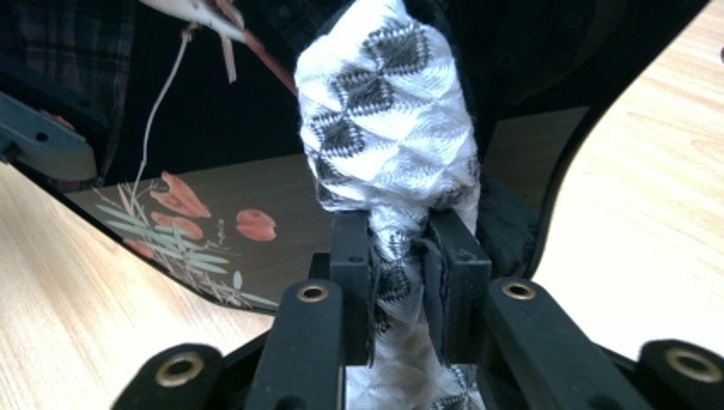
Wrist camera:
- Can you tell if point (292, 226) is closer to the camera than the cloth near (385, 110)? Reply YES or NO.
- NO
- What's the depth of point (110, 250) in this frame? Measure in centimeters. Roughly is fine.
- 23 cm
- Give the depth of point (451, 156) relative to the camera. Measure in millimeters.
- 79 mm
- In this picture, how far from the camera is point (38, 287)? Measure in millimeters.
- 217 mm
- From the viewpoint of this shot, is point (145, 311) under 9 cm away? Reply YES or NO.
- NO
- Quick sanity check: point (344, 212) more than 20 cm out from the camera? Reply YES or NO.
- NO
